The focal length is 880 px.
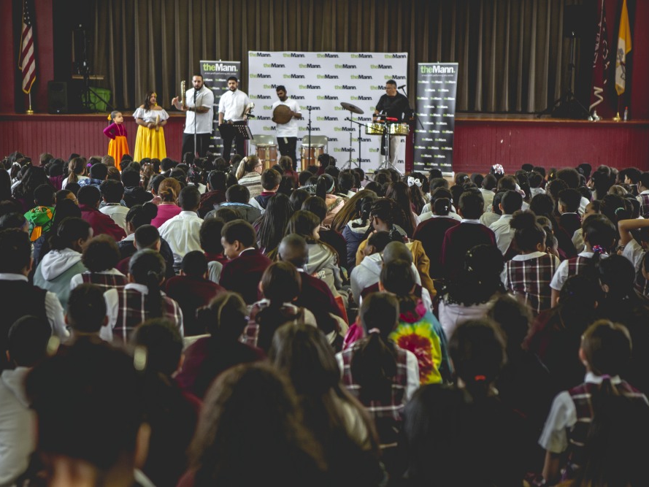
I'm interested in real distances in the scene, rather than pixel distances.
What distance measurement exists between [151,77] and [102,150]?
3.17m

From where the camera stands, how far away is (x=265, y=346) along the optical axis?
3459mm

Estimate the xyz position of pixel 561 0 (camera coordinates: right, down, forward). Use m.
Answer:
(4.85, -4.97, 17.92)

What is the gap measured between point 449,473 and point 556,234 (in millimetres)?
4012

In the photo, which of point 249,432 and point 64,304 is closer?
point 249,432

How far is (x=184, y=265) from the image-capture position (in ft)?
13.9

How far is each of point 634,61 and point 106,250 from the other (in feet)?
45.5

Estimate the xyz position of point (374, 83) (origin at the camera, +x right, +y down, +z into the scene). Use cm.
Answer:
(93, -300, 1643)

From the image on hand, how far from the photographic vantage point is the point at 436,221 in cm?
608

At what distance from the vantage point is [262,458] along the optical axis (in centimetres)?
170

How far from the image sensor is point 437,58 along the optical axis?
18.4m

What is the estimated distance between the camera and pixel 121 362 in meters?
1.55

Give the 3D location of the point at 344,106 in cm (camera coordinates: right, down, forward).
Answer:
(33, -218, 1398)

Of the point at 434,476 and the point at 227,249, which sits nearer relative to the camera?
the point at 434,476

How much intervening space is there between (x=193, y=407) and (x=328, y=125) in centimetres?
1424

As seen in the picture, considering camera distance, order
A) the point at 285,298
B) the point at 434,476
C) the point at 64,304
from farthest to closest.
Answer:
the point at 64,304
the point at 285,298
the point at 434,476

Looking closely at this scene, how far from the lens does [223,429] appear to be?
1706 mm

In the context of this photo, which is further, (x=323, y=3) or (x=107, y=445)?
(x=323, y=3)

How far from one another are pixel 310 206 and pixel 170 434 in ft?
10.9

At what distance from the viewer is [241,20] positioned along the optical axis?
60.4ft

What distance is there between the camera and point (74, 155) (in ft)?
30.1

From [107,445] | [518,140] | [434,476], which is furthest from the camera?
[518,140]

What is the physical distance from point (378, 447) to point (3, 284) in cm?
199
